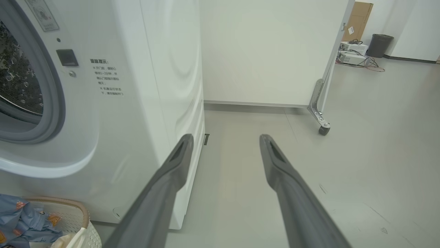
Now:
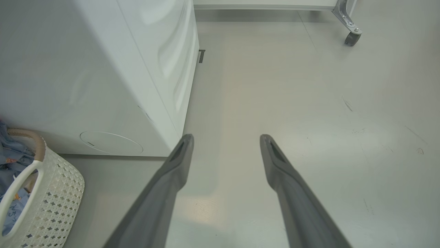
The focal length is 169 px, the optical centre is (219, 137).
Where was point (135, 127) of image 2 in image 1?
hidden
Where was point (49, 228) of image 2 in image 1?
out of view
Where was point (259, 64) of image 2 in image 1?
[251, 149]
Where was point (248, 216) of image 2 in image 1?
out of view
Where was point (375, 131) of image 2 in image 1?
[345, 211]
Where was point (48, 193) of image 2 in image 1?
out of view
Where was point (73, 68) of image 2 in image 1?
[135, 173]
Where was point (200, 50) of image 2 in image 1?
[205, 134]
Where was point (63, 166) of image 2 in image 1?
[93, 233]
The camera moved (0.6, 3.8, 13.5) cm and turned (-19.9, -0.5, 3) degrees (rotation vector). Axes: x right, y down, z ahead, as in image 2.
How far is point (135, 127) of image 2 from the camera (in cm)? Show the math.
Match in image 1: hidden, so can't triangulate
Estimated depth ≈ 26.6 cm
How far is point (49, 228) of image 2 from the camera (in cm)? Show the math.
Match in image 1: out of view, so can't triangulate
Estimated depth ≈ 25.3 cm
